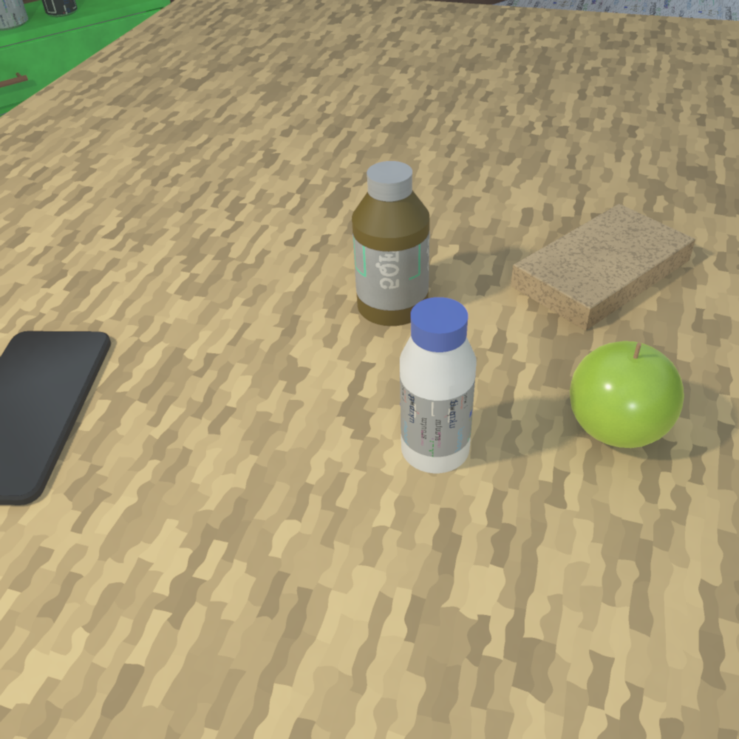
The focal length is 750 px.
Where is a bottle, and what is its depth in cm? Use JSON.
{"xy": [437, 386], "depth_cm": 40.2}
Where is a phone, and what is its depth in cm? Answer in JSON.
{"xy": [42, 403], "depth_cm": 49.6}
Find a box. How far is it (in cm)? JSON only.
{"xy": [601, 265], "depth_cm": 56.1}
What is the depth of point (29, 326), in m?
0.569
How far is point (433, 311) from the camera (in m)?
0.397
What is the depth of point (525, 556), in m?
0.407
